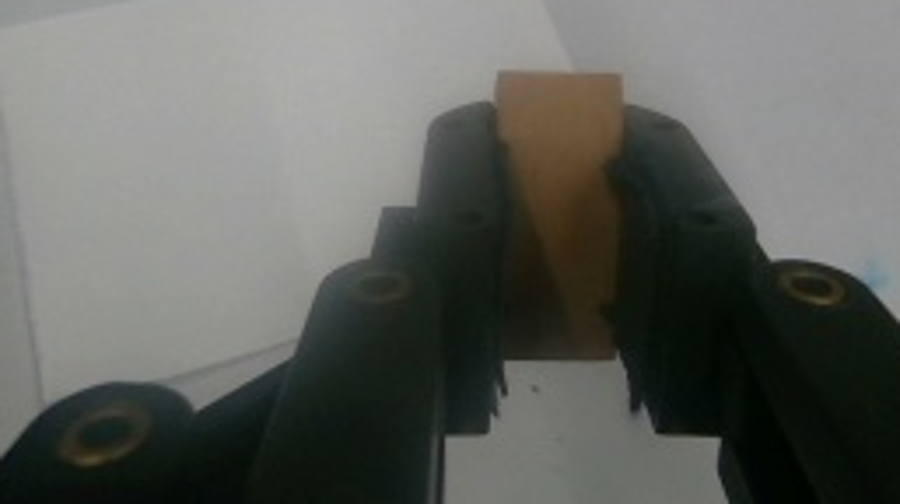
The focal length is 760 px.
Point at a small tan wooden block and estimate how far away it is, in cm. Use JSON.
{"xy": [558, 110], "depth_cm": 9.4}
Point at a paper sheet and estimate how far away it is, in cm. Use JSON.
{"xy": [218, 106], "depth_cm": 20.2}
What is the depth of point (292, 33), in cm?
21.3
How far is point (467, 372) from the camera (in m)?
0.078
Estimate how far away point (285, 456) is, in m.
0.053
